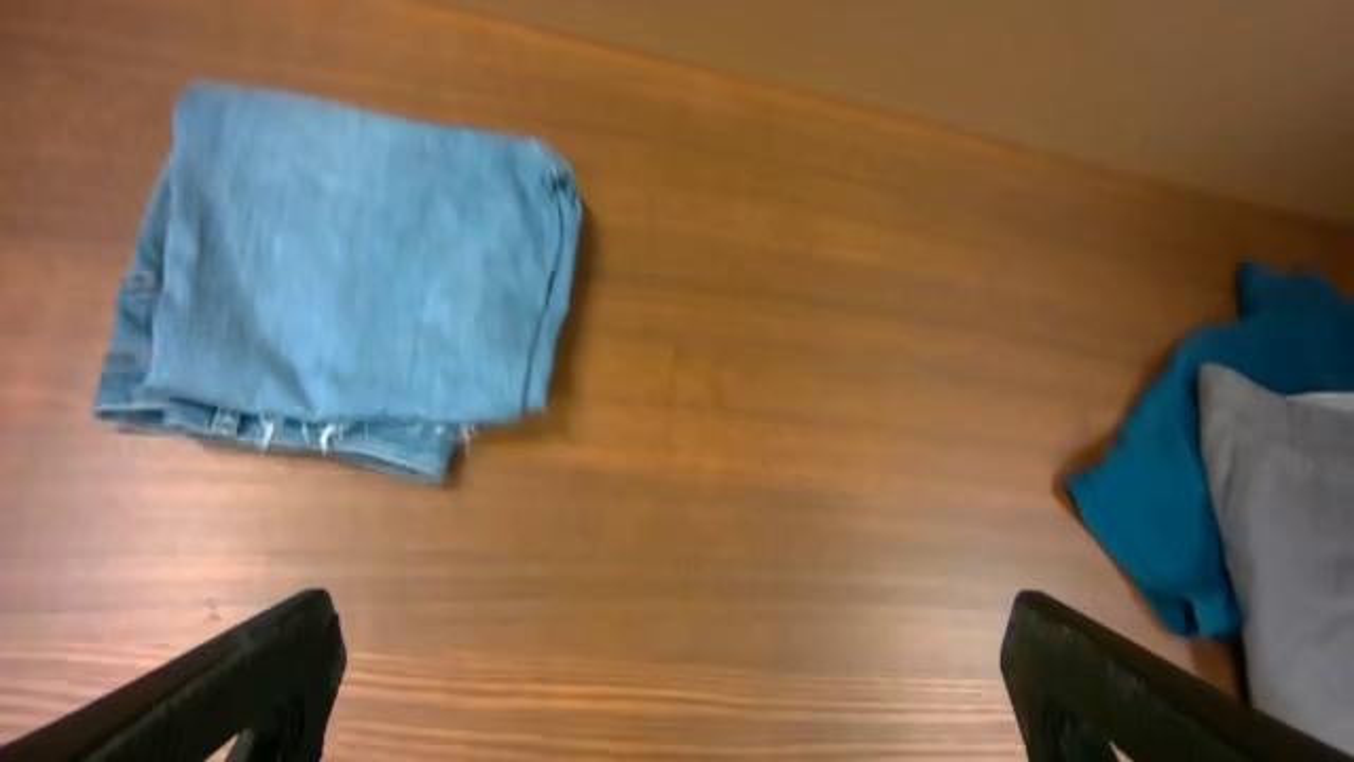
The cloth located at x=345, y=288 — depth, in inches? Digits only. 16.6
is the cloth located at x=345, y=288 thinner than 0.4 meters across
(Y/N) Y
